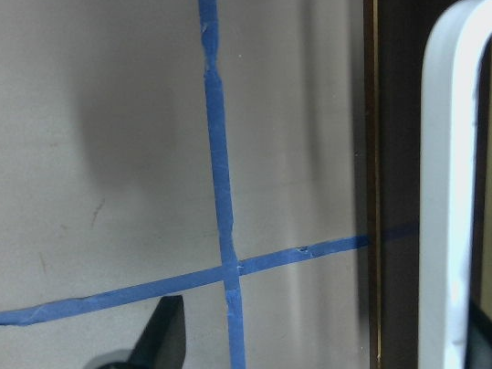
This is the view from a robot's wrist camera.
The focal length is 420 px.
Please report the distance between the fingertips and the white handle at (x=452, y=185). Report lengths in cm. Format: JSON -> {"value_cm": 6.9}
